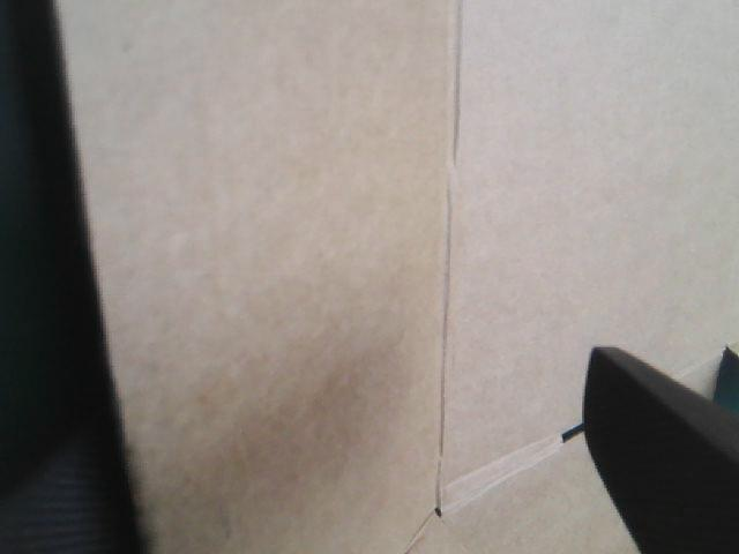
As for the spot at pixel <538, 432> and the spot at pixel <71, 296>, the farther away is the spot at pixel <538, 432>.
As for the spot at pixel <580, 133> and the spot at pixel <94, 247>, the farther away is the spot at pixel <580, 133>.
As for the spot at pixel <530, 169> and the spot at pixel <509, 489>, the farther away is the spot at pixel <509, 489>.
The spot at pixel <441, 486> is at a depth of 18.0 cm.
